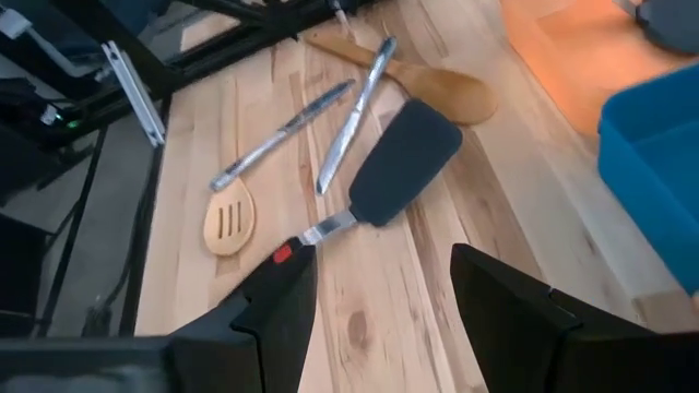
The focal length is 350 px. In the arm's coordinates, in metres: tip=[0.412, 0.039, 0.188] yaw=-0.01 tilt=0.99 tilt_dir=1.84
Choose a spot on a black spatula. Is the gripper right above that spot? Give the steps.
Black spatula: at (399, 158)
Going straight down, the gripper lands at: (473, 352)
Error right in the image ≈ -0.035 m
Error up in the image ≈ 0.165 m
Image right, in the arm's axes = (cos(yaw), sin(yaw)) = (cos(-0.01), sin(-0.01)) = (1.000, -0.010)
Image up, in the arm's axes = (-sin(yaw), cos(yaw)) = (0.010, 1.000)
Move = error right · image right + error up · image up = -0.035 · (1.000, -0.010) + 0.165 · (0.010, 1.000) = (-0.033, 0.165) m
Target = tip + move = (0.412, 0.039) + (-0.033, 0.165) = (0.379, 0.204) m
Distance to move = √((-0.033)² + 0.165²) = 0.168 m
Lined up (within 0.02 m)? 0.168 ≥ 0.02, so no
